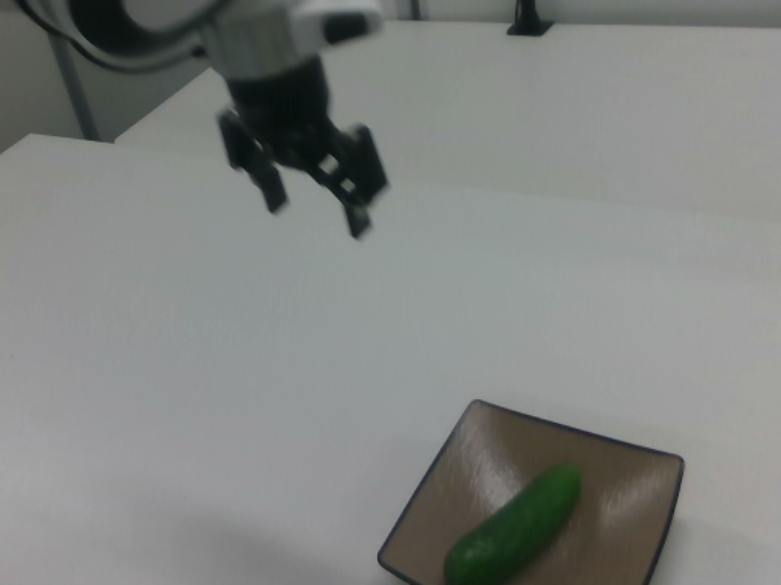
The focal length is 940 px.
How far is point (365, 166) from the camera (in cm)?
70.6
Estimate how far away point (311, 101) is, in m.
0.690
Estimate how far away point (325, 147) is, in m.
0.711
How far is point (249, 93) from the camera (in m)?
0.677
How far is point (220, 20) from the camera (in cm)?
63.2
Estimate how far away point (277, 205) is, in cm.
81.5
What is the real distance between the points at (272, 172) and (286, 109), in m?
0.126
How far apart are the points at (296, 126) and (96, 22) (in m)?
0.184
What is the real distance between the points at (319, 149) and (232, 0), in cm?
14.2
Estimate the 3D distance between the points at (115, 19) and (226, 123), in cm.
21.8
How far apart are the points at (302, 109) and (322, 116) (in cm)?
2.2
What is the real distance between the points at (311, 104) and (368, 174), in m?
0.069
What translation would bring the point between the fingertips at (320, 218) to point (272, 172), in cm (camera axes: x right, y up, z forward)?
-4.1, 4.0, 0.5
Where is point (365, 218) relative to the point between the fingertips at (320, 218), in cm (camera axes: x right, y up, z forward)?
3.6, 0.0, -4.7
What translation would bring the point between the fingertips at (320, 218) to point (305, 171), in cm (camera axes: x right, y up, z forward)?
-1.1, 3.7, -6.4
